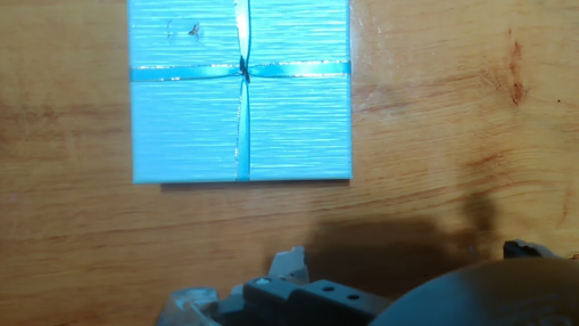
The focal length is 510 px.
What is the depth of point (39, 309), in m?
0.432
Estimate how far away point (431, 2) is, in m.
0.423
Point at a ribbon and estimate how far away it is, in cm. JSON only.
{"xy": [298, 68], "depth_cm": 34.9}
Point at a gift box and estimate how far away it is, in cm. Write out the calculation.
Position in the image: (240, 33)
Edges: (130, 72), (350, 69)
Span in pixels = sqrt((350 - 130)^2 + (72 - 69)^2) = 220 px
Real span: about 14.9 cm
Distance = focal length * real span / span in pixels = 510 * 14.9 / 220 = 34.5 cm
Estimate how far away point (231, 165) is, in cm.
35.3
